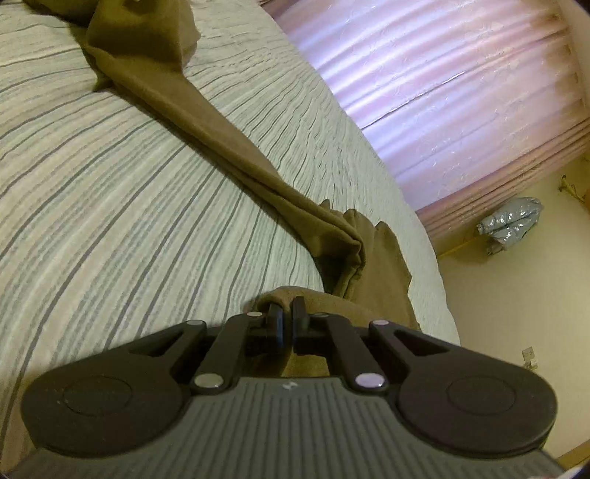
| depth of the point at <108, 107> | 12 cm |
| relative depth the point at <412, 77> wrt the point at <103, 237> | 132 cm |
| depth at the point at <501, 132> | 148 cm |
| range to the point at <69, 231> | 8 cm |
| range to the point at <464, 130> | 155 cm |
| lens-to-point at <509, 126> distance | 143 cm |
| the point at <412, 77> / the point at <464, 130> distance | 54 cm |
